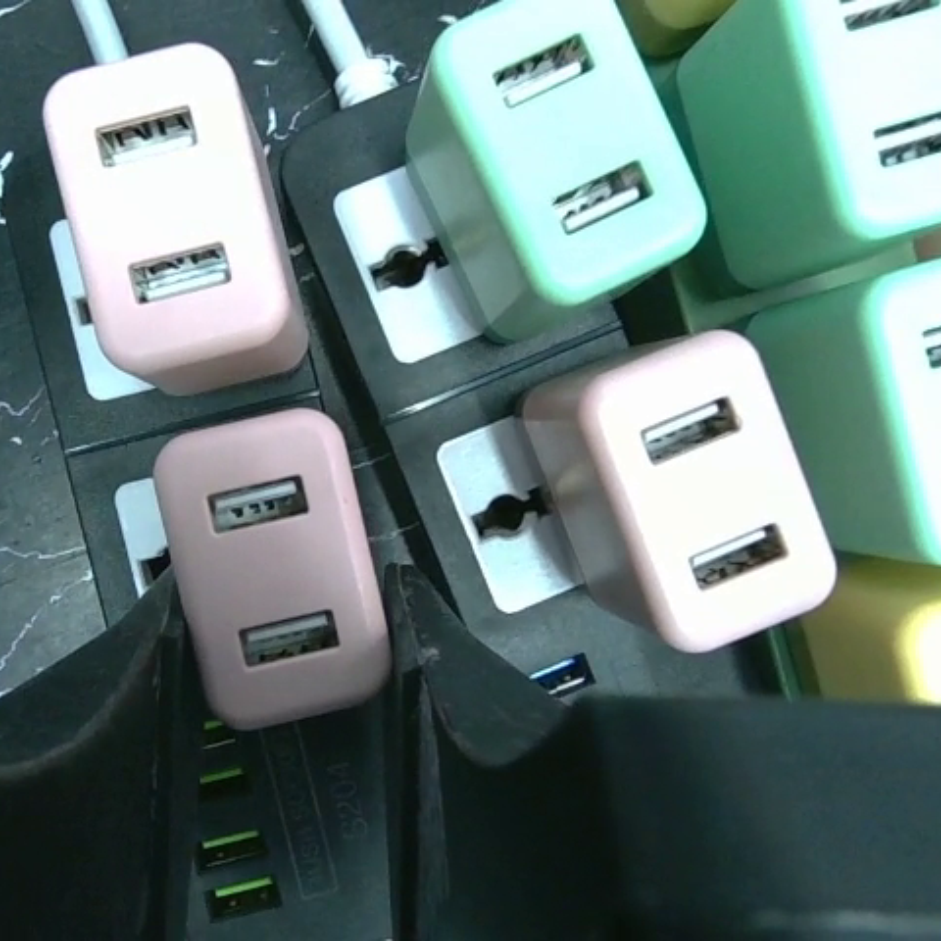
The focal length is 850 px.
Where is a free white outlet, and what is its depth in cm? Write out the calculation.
Position in the image: (491, 469)
Endpoints: (475, 432), (541, 600)
Apparent size = sqrt((541 - 475)**2 + (600 - 432)**2) = 180 px
True size ~ 3.3 cm
Distance from the camera = focal length * true size / apparent size = 850 * 3.3 / 180 = 15.6 cm
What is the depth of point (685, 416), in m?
0.111
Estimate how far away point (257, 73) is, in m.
0.183
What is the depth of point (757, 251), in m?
0.131
